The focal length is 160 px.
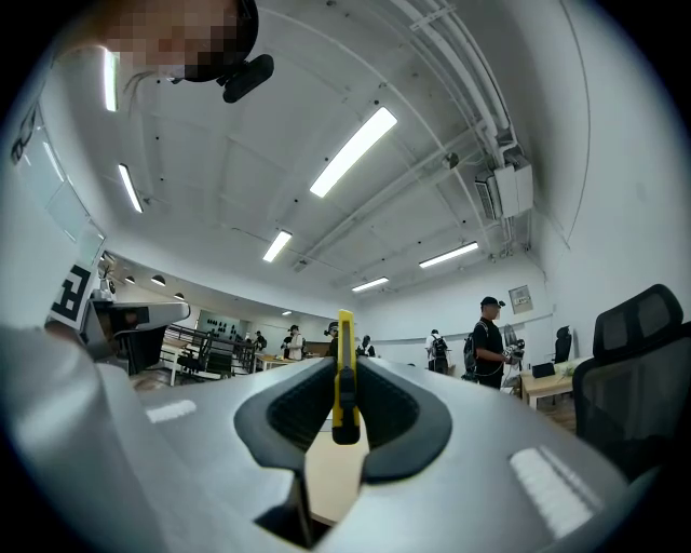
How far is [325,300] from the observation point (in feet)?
18.466

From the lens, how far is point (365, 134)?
120.6 cm

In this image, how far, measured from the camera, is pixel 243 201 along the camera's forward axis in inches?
114.92

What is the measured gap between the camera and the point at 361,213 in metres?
3.024

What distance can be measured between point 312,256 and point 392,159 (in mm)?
3051

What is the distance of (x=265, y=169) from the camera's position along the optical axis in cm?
232.3

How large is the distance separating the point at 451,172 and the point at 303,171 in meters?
2.308

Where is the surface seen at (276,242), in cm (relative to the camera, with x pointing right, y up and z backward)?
(-125.6, 59.8, -278.6)

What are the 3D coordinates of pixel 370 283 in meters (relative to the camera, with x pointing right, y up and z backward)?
(0.677, -0.222, -4.439)

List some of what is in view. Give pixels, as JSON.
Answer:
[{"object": "slim yellow plastic utility knife", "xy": [343, 378]}]

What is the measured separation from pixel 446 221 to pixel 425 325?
2.953 metres

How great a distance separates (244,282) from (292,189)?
2776mm

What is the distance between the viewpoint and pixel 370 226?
3.239 metres

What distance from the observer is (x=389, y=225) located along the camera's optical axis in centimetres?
326.3

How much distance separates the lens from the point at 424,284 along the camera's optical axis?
473.9 centimetres

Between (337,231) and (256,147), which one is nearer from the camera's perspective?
(256,147)

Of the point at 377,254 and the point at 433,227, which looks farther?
the point at 377,254

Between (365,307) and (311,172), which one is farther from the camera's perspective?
(365,307)
